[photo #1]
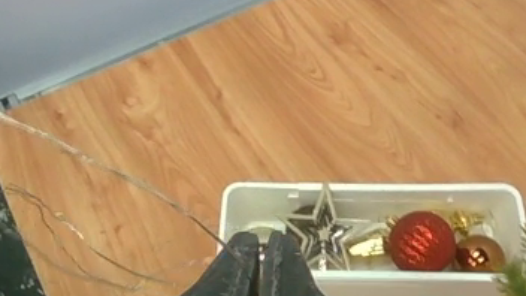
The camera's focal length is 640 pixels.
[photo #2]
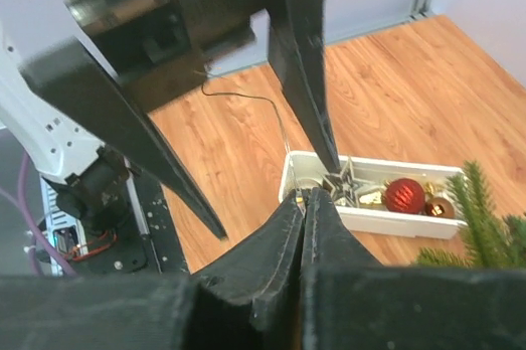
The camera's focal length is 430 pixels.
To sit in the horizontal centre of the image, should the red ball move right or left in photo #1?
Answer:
Left.
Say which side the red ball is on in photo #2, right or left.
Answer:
Right.
